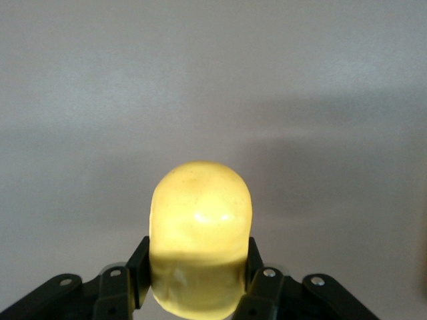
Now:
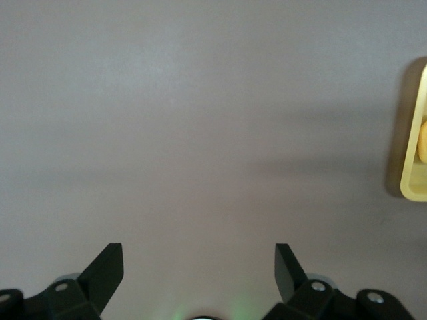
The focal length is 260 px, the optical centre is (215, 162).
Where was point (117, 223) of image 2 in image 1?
out of view
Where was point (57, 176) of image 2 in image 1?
out of view
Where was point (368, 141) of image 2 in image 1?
[387, 227]
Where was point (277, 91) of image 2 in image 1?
[240, 158]
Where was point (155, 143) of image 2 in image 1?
[61, 240]
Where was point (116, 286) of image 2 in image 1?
on the gripper
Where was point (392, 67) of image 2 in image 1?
[418, 116]
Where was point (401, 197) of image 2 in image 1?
out of view
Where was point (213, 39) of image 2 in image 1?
[132, 84]
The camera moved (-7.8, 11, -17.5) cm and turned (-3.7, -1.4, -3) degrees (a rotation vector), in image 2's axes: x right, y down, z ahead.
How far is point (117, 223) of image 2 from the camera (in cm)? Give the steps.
Match in image 1: out of view, so can't triangulate
Depth ~ 58.2 cm
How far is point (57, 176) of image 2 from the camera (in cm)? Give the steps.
Match in image 1: out of view, so can't triangulate
Depth ~ 56.5 cm
